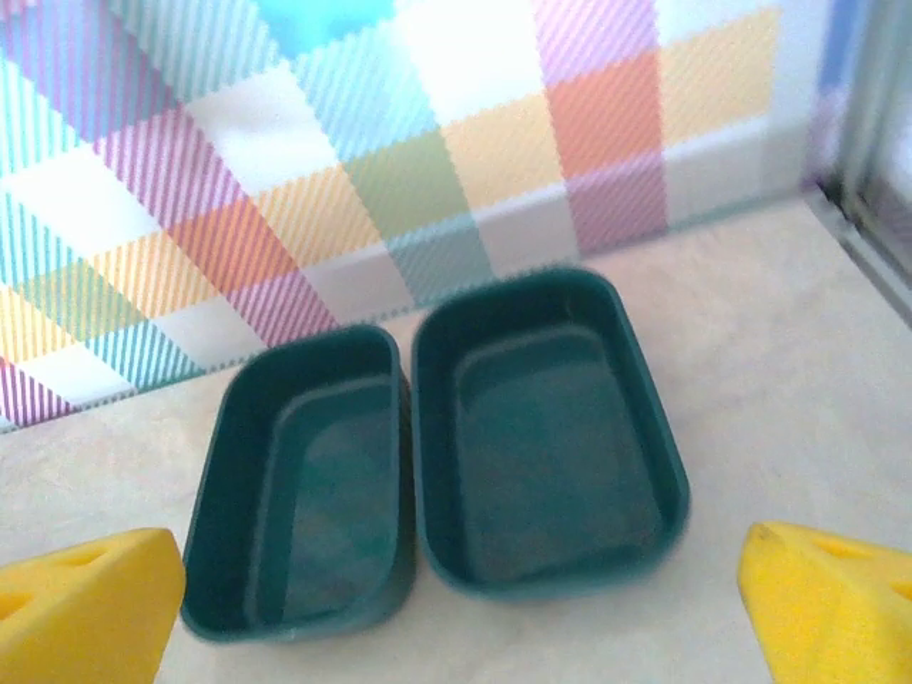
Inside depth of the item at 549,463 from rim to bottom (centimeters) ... 6.6 centimetres
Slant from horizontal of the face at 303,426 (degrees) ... 2°
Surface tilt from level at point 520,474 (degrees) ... 0°
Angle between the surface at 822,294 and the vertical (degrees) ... 90°
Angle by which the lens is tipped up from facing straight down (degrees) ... 43°
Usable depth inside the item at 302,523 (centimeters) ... 6.4 centimetres
